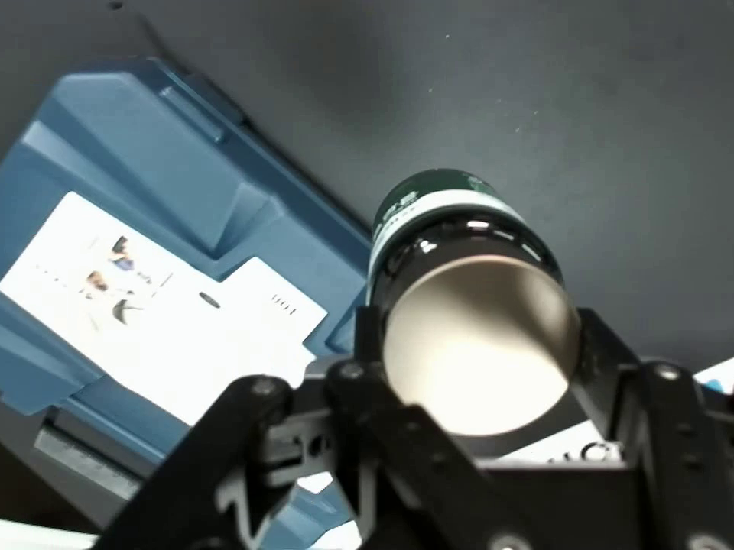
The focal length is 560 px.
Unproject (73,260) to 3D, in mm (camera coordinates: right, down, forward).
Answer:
(-199, -10, 384)

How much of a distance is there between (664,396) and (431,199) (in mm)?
107

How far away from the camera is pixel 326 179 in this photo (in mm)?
448

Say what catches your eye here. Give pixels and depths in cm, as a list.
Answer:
- bottle (445, 202): 18.9 cm
- blue box (165, 167): 35.4 cm

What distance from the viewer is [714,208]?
46.3 cm

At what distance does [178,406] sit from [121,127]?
0.216 metres

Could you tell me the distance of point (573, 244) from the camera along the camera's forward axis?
0.476 meters

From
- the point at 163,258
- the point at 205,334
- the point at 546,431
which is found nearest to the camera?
the point at 163,258

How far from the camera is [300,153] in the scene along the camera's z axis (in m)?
0.438

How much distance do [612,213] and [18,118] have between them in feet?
1.544

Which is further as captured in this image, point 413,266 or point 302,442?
point 413,266

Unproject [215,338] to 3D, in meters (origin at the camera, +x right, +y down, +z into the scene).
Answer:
(-0.110, 0.047, 0.411)

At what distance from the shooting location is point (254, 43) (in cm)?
40.2

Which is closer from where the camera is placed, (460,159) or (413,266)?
(413,266)

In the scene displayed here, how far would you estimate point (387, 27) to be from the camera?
39.9 centimetres

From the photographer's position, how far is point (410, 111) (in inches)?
16.73

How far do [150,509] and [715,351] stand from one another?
1.884 ft

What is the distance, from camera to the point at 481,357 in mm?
154
